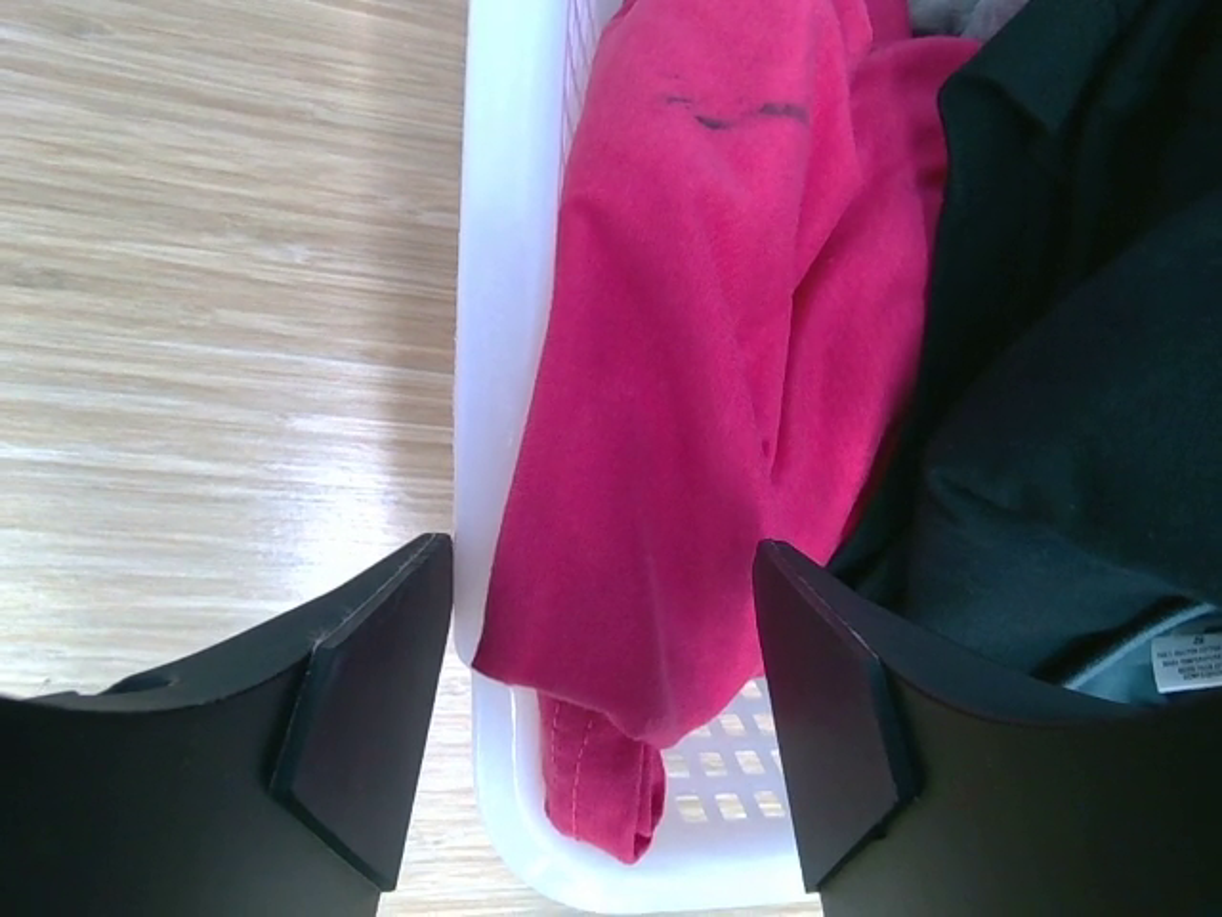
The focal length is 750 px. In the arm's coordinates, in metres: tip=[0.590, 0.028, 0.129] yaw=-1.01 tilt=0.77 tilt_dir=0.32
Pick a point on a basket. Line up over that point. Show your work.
Basket: pixel (631, 881)
Where the gripper would land: (599, 547)
Error right in the picture ~ 0.008 m
Error up in the picture ~ -0.077 m
Picture right, in the arm's axes = (cos(yaw), sin(yaw)) = (cos(-1.01), sin(-1.01)) = (0.532, -0.847)
Picture up, in the arm's axes = (-sin(yaw), cos(yaw)) = (0.847, 0.532)
Move = error right * picture right + error up * picture up = 0.008 * (0.532, -0.847) + (-0.077) * (0.847, 0.532) = (-0.061, -0.048) m
Target = tip + move = (0.590, 0.028) + (-0.061, -0.048) = (0.529, -0.020) m
Distance to move = sqrt((-0.061)**2 + (-0.048)**2) = 0.078 m
Lined up before the move (within 0.02 m)? 0.078 >= 0.02, so no
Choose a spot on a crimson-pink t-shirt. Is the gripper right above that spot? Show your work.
Crimson-pink t-shirt: pixel (707, 344)
Where the gripper would land: (599, 547)
Error right in the picture ~ 0.019 m
Error up in the picture ~ 0.040 m
Picture right, in the arm's axes = (cos(yaw), sin(yaw)) = (cos(-1.01), sin(-1.01)) = (0.532, -0.847)
Picture up, in the arm's axes = (-sin(yaw), cos(yaw)) = (0.847, 0.532)
Move = error right * picture right + error up * picture up = 0.019 * (0.532, -0.847) + 0.040 * (0.847, 0.532) = (0.044, 0.005) m
Target = tip + move = (0.590, 0.028) + (0.044, 0.005) = (0.634, 0.033) m
Distance to move = sqrt(0.044**2 + 0.005**2) = 0.044 m
Lined up (within 0.02 m)? 0.044 >= 0.02, so no
